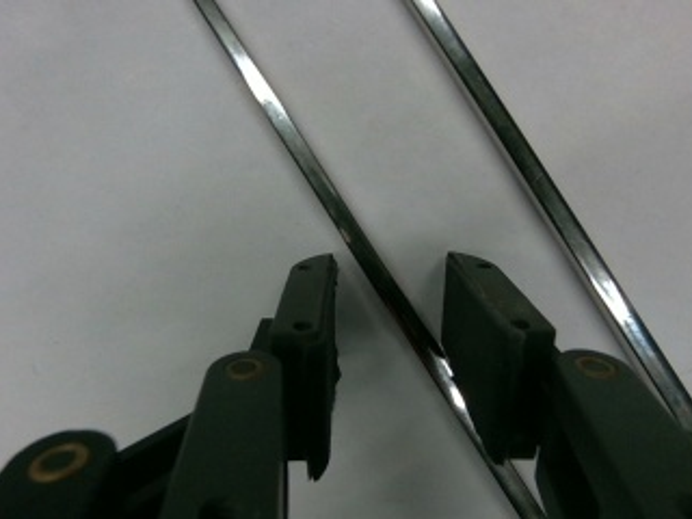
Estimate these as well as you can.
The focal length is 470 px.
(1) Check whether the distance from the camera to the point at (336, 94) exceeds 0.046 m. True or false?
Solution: True
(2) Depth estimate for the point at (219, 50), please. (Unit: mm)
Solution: Somewhere near 101 mm.
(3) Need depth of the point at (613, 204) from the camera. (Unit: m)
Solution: Maybe 0.11 m.
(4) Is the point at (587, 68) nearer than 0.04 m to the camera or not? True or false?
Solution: False
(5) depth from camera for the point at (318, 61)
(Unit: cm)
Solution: Approximately 10 cm.
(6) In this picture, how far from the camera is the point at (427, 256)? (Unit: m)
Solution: About 0.11 m from the camera.
